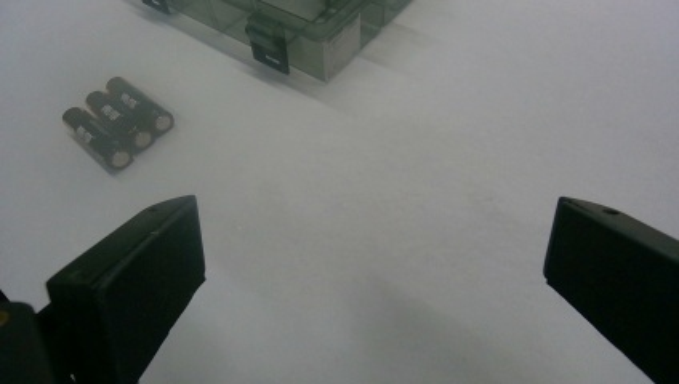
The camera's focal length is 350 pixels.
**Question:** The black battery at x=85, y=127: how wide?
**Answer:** 0.5 inches

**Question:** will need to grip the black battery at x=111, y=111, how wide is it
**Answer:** 0.5 inches

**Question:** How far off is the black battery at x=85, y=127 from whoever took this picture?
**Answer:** 7.6 inches

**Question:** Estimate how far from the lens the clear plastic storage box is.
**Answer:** 7.3 inches

